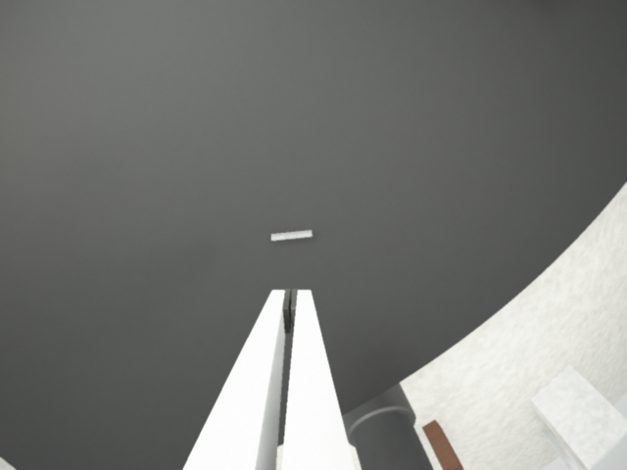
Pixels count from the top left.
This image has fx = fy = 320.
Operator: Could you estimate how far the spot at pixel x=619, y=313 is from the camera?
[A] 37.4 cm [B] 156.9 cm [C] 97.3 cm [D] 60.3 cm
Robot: [B]
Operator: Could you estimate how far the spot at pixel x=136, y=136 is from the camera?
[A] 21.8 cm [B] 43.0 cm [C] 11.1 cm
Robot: [A]
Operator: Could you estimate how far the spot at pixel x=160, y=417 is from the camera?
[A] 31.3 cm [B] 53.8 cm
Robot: [A]
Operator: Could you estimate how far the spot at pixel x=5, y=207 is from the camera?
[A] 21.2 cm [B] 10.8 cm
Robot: [A]
